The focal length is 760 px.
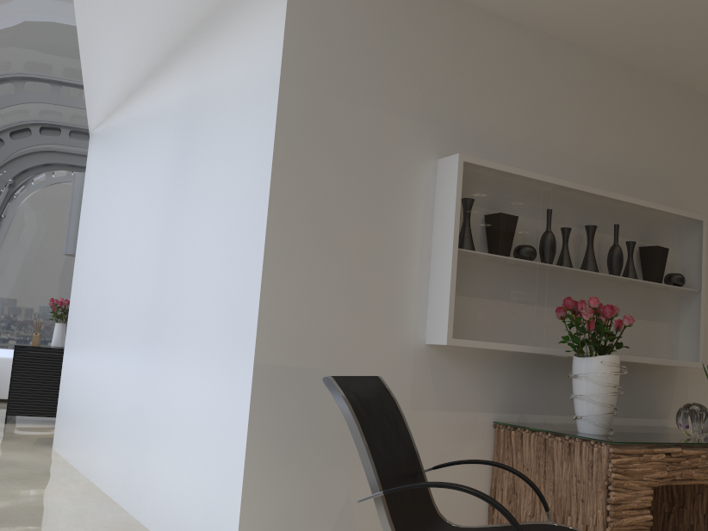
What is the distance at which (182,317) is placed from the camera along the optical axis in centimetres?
415

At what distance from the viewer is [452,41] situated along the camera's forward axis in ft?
12.8

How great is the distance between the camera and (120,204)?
18.8ft

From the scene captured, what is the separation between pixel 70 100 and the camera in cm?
682

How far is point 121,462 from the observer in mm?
4816

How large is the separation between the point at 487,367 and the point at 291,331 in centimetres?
113

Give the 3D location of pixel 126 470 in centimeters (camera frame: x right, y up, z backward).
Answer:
(-140, -126, -471)

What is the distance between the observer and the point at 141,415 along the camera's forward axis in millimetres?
4571

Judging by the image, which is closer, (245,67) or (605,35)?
(245,67)

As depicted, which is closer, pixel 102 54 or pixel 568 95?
pixel 568 95

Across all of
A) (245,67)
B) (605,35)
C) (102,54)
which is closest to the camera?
(245,67)

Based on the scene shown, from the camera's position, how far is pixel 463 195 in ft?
12.1

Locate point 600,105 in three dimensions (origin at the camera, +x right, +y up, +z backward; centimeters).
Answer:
(144, 94, -446)

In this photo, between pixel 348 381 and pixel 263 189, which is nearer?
pixel 348 381

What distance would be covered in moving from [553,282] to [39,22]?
13.5ft

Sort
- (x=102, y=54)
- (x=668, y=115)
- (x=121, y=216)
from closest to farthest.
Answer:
(x=668, y=115)
(x=102, y=54)
(x=121, y=216)

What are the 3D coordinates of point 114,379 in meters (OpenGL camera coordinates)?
(-1.64, -0.78, -5.24)

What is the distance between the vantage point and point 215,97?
413 centimetres

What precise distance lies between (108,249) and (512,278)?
338cm

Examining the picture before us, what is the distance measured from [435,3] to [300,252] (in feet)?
4.95

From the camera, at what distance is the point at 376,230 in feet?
11.8

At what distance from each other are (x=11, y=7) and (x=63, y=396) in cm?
323

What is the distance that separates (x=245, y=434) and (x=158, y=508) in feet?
3.88
